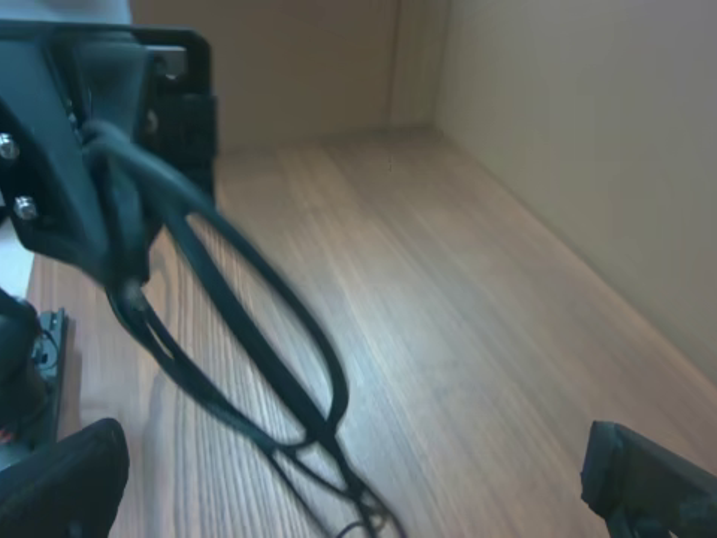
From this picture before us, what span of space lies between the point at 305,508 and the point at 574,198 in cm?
59.5

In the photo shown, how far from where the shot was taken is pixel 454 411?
54.7 cm

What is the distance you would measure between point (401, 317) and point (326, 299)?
107 millimetres

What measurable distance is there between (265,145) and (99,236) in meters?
0.920

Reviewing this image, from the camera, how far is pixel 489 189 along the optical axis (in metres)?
0.905

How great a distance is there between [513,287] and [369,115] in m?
0.533

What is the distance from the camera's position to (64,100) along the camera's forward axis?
13.8 cm

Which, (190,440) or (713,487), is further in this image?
(190,440)

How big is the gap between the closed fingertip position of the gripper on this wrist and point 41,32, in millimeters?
152

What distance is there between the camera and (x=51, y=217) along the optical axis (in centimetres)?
15.5

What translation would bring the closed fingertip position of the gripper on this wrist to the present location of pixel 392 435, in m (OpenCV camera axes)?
(0.036, 0.146, 0.429)

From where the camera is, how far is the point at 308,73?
0.939m

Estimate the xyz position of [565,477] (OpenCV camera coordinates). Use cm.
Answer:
(21.3, 21.4, 49.2)

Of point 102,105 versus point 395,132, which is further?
point 395,132

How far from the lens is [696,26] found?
527 millimetres

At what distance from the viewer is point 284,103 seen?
96.2 cm

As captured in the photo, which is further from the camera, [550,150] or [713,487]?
[550,150]

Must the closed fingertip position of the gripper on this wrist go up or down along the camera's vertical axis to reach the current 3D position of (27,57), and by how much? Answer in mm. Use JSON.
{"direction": "up", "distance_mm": 95}

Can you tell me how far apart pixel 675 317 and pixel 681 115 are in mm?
256

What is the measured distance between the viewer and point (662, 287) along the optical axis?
0.638m

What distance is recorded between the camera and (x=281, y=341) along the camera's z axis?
61.7 centimetres

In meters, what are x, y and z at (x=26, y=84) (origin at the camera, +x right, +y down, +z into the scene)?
(-0.091, -0.051, 0.133)

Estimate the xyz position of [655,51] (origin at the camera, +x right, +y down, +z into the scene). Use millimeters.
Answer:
(361, -265, 579)

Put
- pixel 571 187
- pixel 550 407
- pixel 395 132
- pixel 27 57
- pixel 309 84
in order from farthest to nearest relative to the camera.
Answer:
1. pixel 395 132
2. pixel 309 84
3. pixel 571 187
4. pixel 550 407
5. pixel 27 57

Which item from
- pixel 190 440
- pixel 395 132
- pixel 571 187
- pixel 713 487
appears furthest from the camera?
pixel 395 132

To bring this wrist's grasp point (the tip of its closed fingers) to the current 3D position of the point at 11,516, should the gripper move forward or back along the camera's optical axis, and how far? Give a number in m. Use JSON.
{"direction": "back", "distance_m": 0.031}

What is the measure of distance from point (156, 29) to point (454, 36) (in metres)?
0.911
